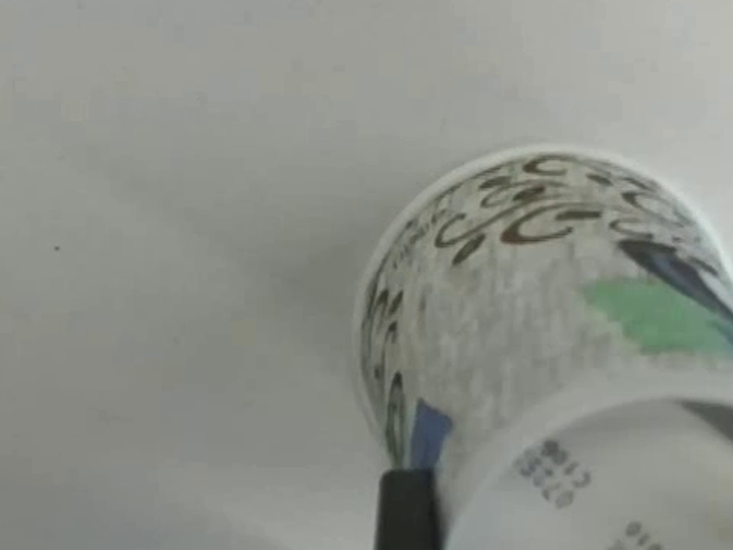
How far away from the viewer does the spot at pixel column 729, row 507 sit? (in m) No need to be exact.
0.15 m from the camera.
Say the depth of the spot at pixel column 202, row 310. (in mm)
Its depth is about 260 mm.
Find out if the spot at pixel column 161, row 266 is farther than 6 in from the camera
Yes
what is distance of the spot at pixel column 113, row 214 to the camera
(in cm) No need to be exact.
It's about 25 cm away.
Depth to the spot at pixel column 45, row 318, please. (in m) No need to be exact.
It's about 0.26 m away.
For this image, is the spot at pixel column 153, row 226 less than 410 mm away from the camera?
Yes
